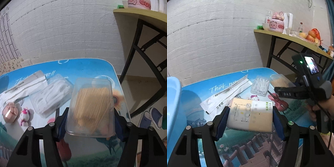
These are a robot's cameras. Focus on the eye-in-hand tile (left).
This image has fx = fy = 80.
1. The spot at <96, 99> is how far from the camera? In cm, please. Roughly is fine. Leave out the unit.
11
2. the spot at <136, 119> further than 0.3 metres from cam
yes
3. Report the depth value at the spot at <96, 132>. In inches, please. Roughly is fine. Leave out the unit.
3
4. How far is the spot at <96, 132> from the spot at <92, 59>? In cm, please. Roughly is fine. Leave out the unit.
20
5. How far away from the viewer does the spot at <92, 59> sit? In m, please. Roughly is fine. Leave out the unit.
0.23
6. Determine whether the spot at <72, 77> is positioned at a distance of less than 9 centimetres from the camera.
no
